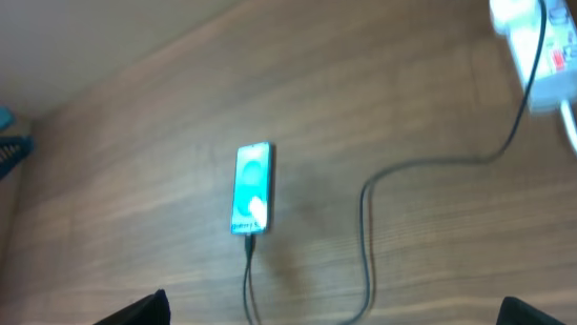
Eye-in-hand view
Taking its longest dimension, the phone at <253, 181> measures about 0.15 meters.
